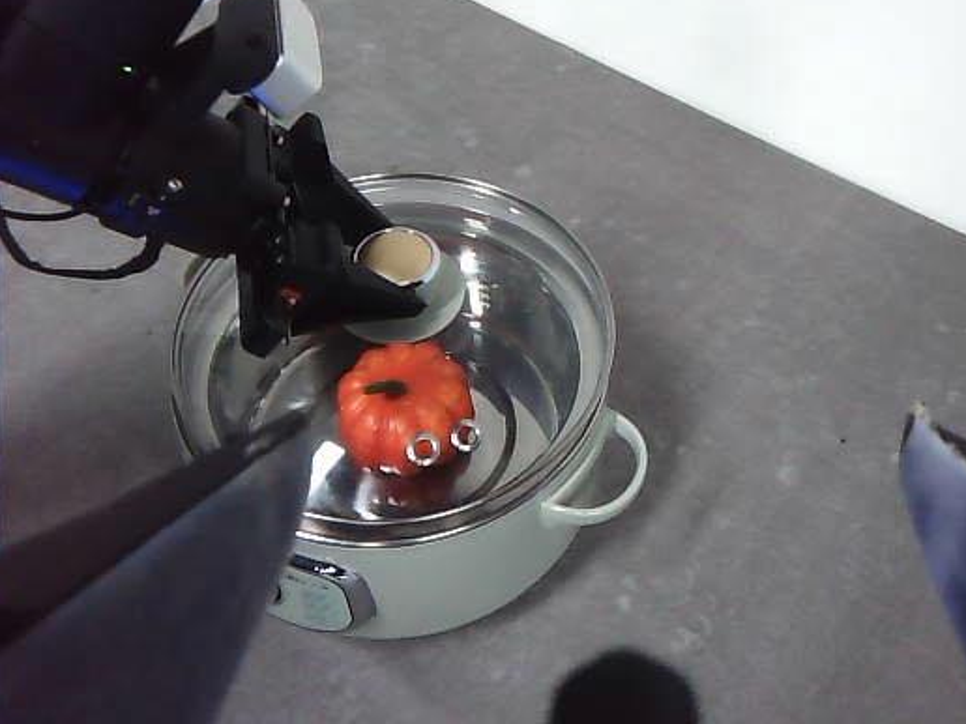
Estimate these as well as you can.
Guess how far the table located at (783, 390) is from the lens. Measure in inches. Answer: The camera is 25.8 in from the table located at (783, 390).
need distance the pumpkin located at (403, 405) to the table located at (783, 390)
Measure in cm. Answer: About 30.7 cm apart.
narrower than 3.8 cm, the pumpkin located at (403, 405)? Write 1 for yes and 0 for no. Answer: 0
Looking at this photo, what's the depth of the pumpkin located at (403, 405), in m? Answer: It's 0.480 m away.
